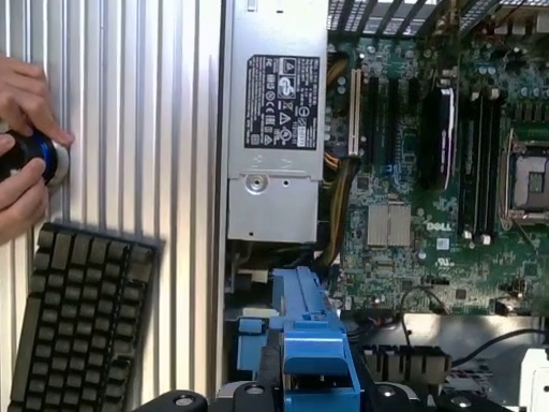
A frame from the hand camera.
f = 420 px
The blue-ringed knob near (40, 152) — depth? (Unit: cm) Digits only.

43

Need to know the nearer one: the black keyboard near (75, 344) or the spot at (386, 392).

spot at (386, 392)

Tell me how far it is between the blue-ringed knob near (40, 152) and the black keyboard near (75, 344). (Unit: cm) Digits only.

20

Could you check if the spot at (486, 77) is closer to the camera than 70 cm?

yes

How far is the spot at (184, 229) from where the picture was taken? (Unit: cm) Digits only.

47

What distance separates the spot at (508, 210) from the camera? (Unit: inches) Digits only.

17

